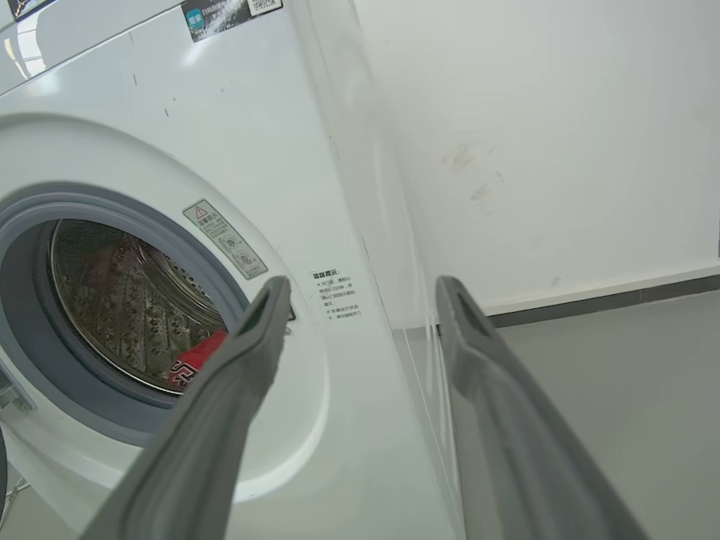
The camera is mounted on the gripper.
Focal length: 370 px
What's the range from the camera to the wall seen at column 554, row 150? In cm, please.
80 centimeters
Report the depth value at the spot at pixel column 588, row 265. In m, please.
0.89 meters
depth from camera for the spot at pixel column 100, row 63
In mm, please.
260 millimeters
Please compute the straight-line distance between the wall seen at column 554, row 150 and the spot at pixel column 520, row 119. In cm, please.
10 centimeters
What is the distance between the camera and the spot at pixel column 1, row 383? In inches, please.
18 inches
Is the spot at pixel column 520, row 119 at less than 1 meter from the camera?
Yes
